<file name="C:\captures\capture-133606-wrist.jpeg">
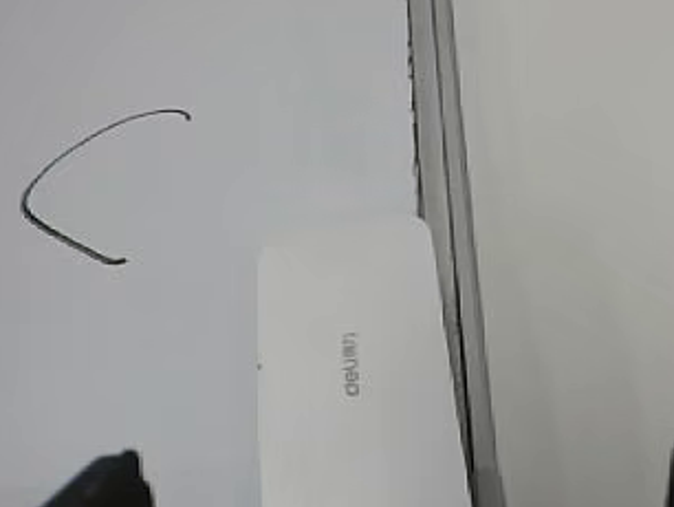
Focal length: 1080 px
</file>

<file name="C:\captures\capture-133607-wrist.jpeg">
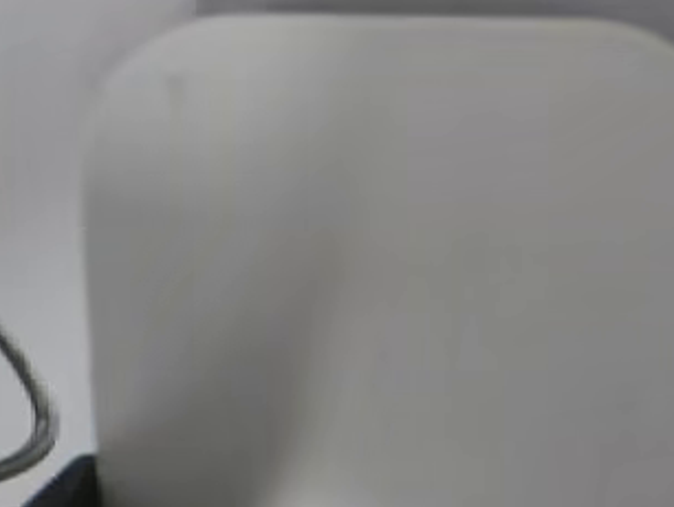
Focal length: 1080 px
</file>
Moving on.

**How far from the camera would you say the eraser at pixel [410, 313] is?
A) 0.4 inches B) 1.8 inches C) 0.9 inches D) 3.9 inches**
D

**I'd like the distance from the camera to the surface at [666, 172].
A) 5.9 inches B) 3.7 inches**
B

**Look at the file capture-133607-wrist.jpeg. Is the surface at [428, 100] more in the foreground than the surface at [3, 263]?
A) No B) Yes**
B

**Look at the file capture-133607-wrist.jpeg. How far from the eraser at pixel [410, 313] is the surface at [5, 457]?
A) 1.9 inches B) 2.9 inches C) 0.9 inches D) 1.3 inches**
B

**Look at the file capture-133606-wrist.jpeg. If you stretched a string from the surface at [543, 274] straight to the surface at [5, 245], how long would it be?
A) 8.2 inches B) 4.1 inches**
A

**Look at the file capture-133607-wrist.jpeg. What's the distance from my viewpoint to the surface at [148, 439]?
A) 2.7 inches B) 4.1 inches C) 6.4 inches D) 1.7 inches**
B

